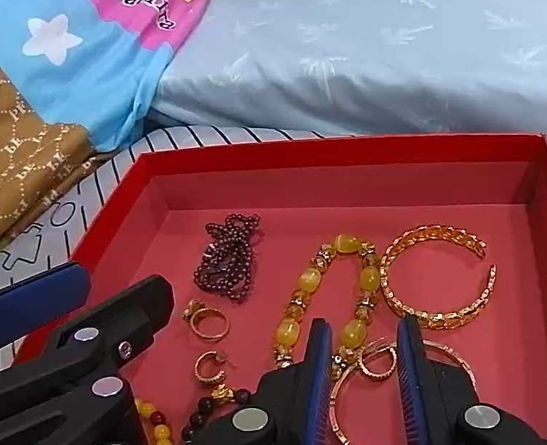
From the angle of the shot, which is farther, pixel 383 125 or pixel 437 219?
pixel 383 125

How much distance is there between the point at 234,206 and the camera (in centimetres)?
28.0

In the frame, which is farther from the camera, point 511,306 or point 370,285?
point 370,285

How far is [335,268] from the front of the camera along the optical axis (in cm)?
22.8

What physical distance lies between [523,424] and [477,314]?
125 mm

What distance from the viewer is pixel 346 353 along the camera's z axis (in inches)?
7.38

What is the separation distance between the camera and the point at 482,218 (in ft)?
0.722

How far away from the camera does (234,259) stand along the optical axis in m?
0.243

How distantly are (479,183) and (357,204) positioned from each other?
0.229 ft

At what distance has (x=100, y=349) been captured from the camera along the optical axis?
3.92 inches

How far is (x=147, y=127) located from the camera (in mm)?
432

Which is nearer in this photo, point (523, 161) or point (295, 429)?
point (295, 429)

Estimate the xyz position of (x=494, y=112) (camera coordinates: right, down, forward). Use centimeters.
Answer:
(13.9, -7.1, 25.6)

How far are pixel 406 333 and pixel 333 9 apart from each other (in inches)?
15.18

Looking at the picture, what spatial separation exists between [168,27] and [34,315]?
40.0 cm

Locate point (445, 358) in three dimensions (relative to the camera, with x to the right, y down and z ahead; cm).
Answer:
(7.1, 5.8, 17.4)

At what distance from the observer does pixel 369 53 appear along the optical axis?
1.050 feet

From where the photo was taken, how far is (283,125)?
35.0 centimetres

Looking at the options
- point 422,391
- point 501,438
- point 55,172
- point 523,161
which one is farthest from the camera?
point 55,172

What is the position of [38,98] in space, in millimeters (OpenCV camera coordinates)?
(-231, -115, 378)

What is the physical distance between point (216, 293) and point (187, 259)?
37mm

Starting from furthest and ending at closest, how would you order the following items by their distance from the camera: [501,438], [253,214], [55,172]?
[55,172] > [253,214] > [501,438]

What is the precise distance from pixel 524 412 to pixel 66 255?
0.999ft
